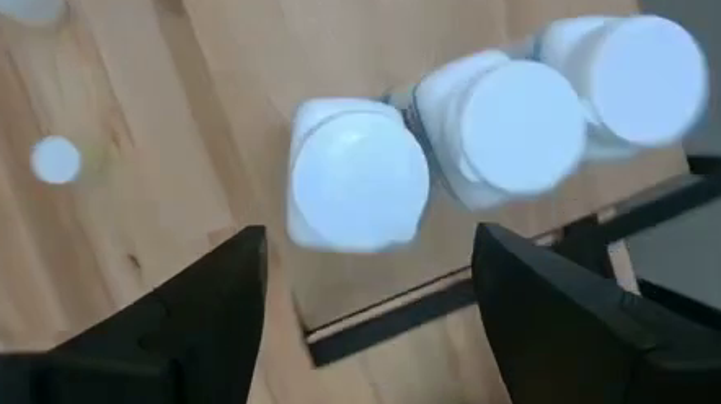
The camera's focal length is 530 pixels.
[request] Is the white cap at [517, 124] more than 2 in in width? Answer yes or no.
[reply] No.
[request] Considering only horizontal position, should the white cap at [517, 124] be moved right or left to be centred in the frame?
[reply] Left.
